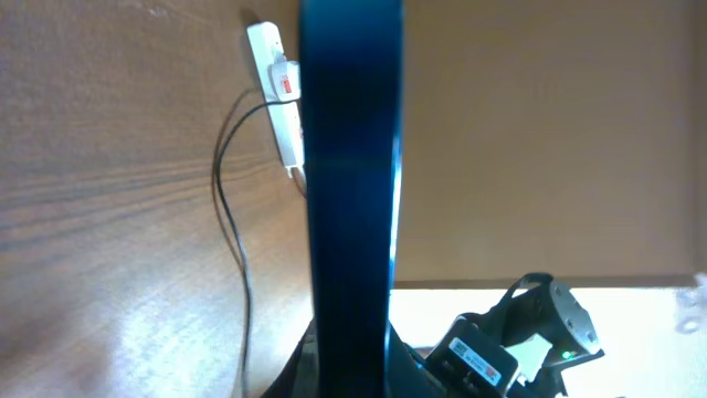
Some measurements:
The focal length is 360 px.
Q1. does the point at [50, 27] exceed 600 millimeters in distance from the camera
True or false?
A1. False

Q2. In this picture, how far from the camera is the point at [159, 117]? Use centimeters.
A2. About 31.4 centimeters

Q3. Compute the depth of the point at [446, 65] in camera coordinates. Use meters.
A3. About 0.801 meters

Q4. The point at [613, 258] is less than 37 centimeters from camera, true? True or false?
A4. False

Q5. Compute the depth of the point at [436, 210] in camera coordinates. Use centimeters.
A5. About 88.2 centimeters

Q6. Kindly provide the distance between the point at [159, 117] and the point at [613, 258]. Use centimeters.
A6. About 95.9 centimeters

